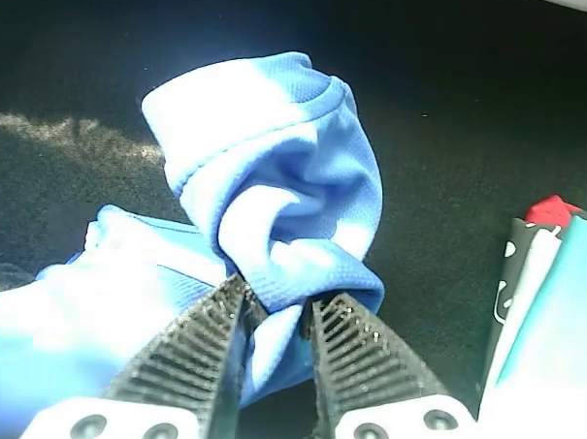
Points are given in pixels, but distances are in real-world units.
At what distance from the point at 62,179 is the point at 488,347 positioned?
311 millimetres

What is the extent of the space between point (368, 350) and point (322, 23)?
0.964 feet

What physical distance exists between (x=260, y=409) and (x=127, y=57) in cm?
27.3

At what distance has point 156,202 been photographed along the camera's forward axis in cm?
31.6

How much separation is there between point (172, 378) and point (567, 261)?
0.220 meters

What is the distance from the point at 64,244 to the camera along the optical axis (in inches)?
12.42

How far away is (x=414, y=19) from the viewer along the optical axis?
33.0 cm

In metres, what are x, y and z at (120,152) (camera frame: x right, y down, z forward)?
(-0.127, -0.049, 0.323)

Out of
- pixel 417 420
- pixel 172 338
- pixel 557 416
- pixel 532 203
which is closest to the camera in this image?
pixel 417 420

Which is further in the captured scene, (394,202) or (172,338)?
(394,202)

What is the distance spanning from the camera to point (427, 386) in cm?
8.8

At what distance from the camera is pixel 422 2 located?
33.2 centimetres

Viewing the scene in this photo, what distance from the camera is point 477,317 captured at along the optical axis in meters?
0.292

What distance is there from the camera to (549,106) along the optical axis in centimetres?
31.3

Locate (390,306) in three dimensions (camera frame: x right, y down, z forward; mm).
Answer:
(65, 58, 296)

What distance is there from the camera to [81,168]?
1.060ft

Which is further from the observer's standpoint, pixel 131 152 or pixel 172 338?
pixel 131 152
